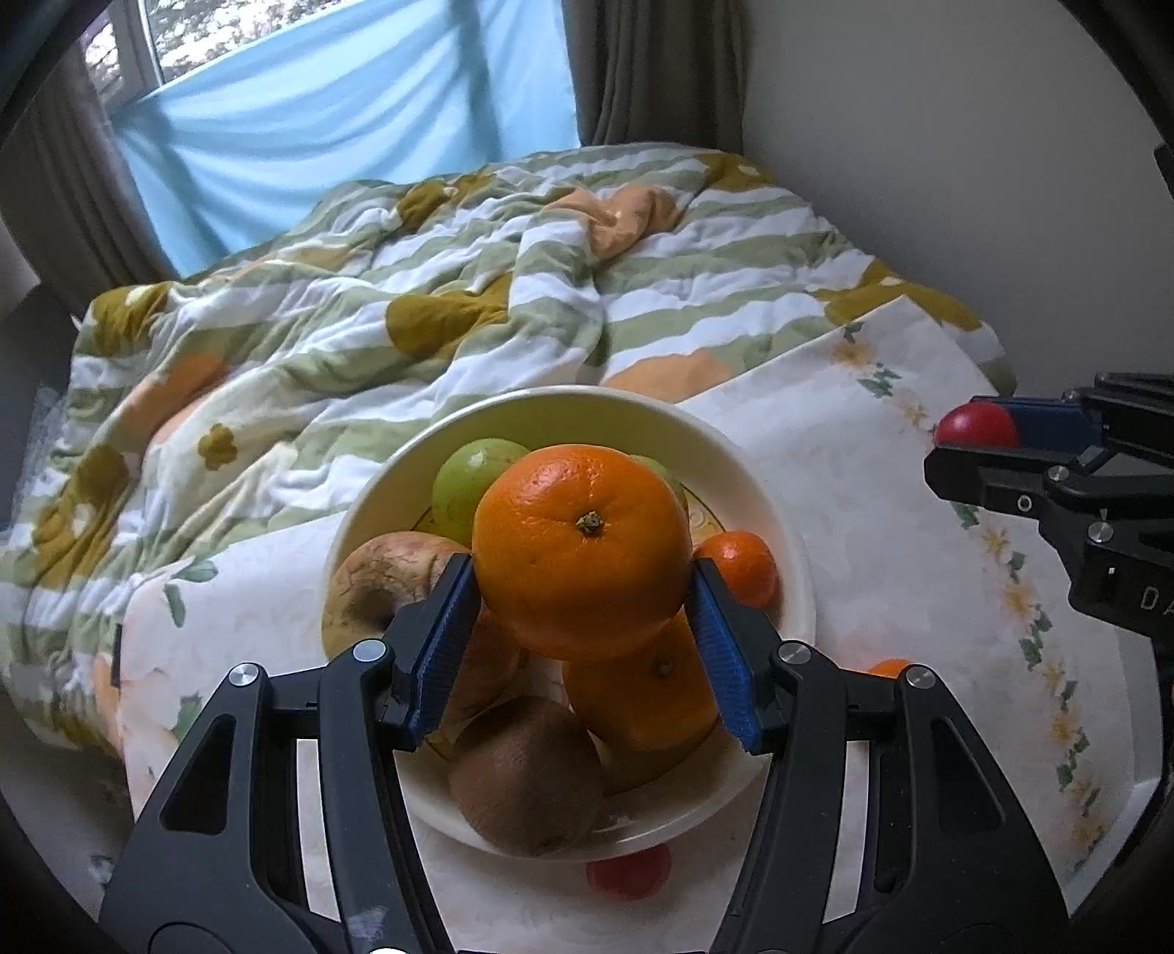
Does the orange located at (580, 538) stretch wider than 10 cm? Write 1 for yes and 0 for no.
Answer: 0
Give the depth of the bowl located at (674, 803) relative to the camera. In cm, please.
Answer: Around 12 cm
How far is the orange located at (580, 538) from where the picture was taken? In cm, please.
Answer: Around 10 cm
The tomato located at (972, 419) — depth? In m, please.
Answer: Around 0.10 m
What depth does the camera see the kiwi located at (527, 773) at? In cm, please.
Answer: Around 11 cm
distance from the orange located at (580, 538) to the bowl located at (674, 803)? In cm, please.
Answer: Around 11 cm
